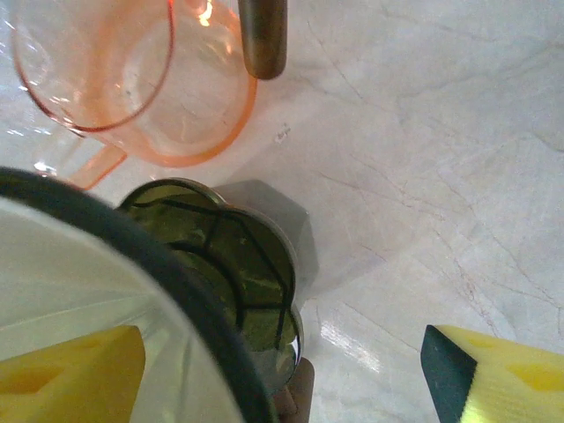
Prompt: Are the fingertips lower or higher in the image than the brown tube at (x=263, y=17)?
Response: lower

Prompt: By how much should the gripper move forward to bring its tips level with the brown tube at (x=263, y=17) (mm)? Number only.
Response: 98

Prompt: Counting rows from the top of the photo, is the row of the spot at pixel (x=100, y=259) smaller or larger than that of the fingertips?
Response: smaller

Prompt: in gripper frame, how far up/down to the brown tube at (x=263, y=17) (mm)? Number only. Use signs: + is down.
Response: -82

